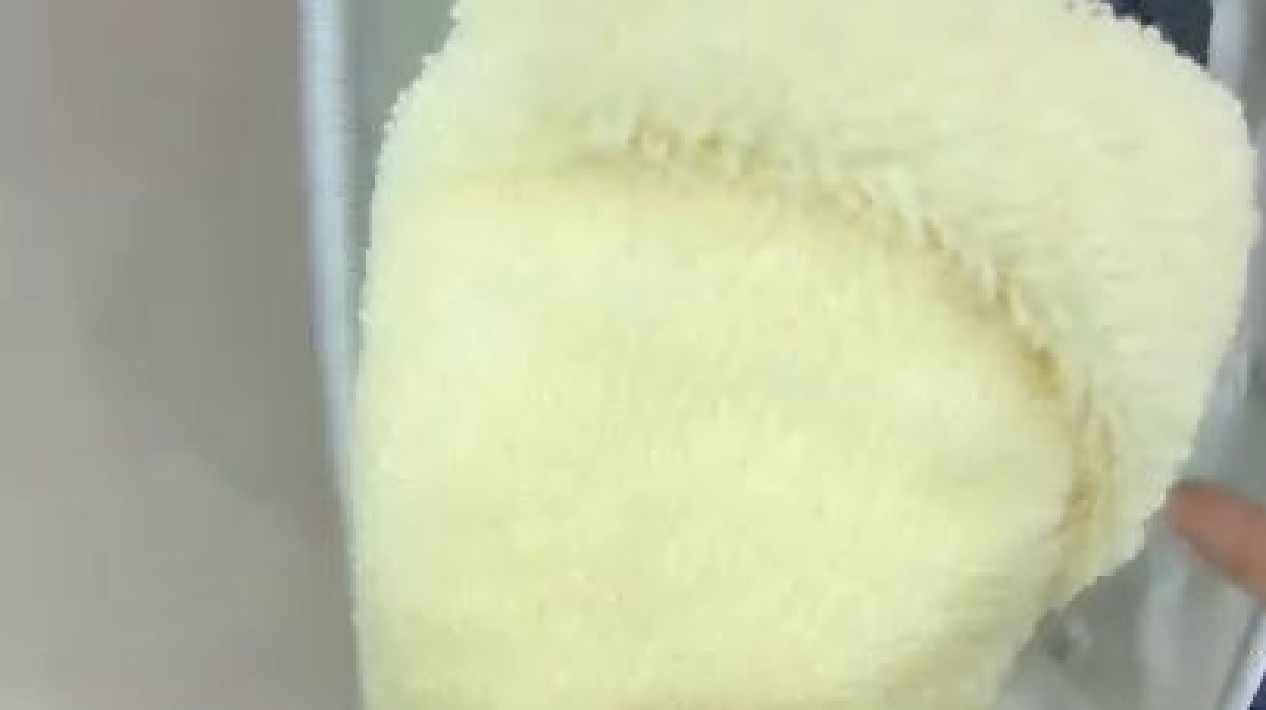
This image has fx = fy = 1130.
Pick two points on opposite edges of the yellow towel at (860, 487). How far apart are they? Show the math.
Actual span ≈ 6.7 cm
Opposite edges: (347, 476), (1163, 494)
Span in the image = √((1163 − 347)² + (494 − 476)²) = 816 px
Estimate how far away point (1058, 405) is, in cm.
8.0
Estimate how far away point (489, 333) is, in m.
0.08
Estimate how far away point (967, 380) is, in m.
0.08
